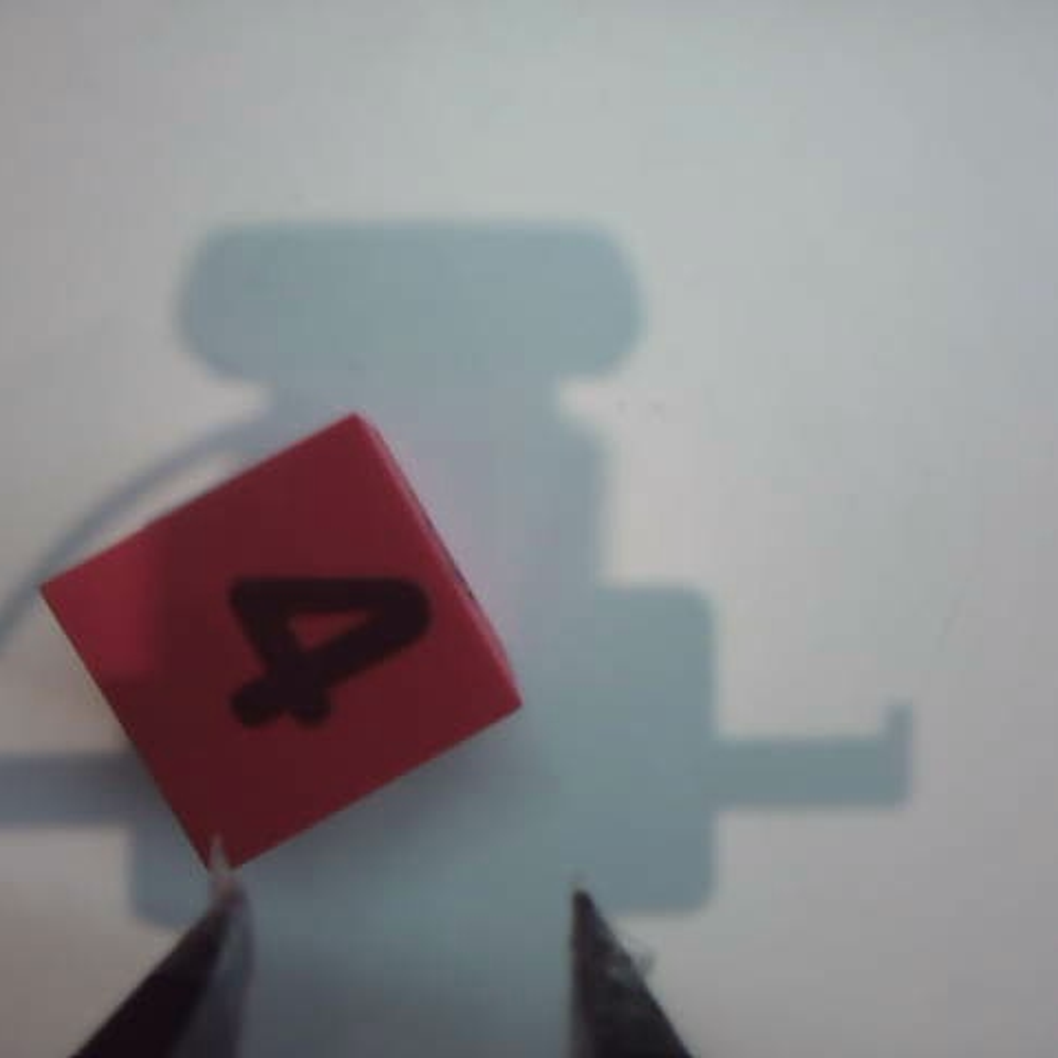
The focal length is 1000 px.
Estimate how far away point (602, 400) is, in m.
0.196
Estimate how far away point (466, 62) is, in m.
0.192
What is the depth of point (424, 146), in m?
0.192
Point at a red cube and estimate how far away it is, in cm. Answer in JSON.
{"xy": [285, 640], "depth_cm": 14.4}
